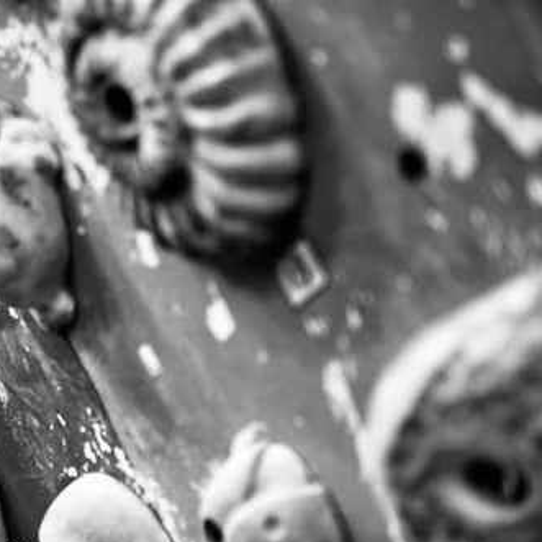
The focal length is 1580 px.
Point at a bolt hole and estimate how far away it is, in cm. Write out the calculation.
Location: (496, 482)
Endpoints: (464, 467), (528, 495)
Apparent size = sqrt((528 - 464)^2 + (495 - 467)^2) = 70 px
True size: about 2.2 cm
Distance from the camera = focal length * true size / apparent size = 1580 * 2.2 / 70 = 49.7 cm
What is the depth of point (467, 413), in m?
0.491
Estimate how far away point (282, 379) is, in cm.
58.5
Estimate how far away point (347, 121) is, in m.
0.536
